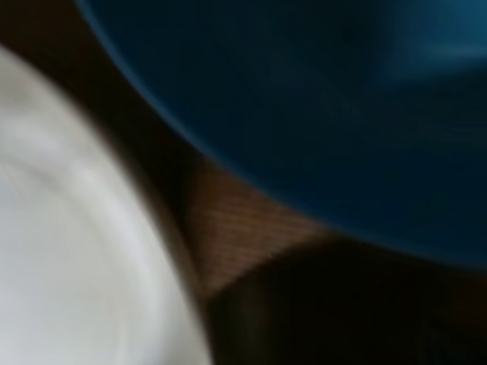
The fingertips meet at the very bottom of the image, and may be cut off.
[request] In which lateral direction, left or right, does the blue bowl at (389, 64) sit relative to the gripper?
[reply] right
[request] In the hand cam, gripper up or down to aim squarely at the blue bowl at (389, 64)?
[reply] up
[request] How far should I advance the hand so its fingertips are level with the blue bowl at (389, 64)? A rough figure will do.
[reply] around 6 centimeters
